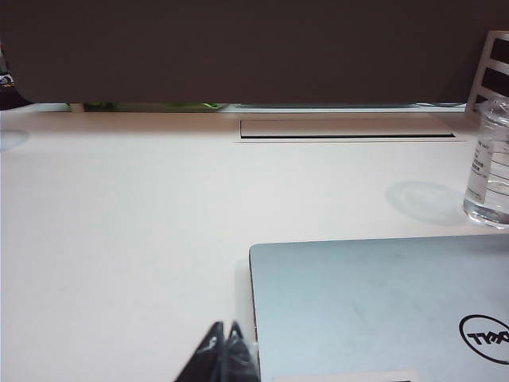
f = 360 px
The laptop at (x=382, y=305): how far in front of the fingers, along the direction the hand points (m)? 0.131
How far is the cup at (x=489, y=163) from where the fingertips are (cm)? 37.1
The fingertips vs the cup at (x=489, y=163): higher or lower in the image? lower
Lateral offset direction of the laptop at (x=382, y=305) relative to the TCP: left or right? right
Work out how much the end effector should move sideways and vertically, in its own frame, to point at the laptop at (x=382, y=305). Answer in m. 0.098 right; 0.126 down
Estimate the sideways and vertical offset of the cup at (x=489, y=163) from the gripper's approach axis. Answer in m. 0.239 right; 0.074 down
